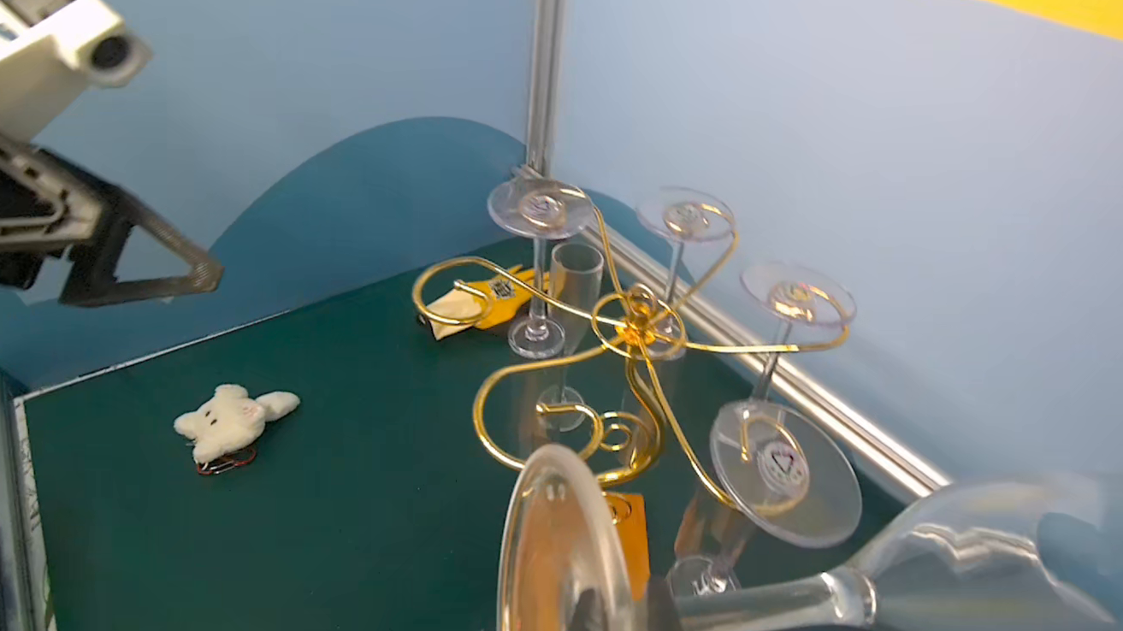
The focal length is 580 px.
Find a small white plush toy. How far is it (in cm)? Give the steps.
Location: (234, 419)
Edges: (215, 389), (255, 440)
Span in pixels = sqrt((255 - 215)^2 + (440 - 389)^2) = 65 px
Physical span ≈ 7.0 cm
Distance from the camera = focal length * physical span / span in pixels = 580 * 7.0 / 65 = 62.5 cm
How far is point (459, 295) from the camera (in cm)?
80.7
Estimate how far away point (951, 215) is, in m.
0.562
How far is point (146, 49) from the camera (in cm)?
29.8
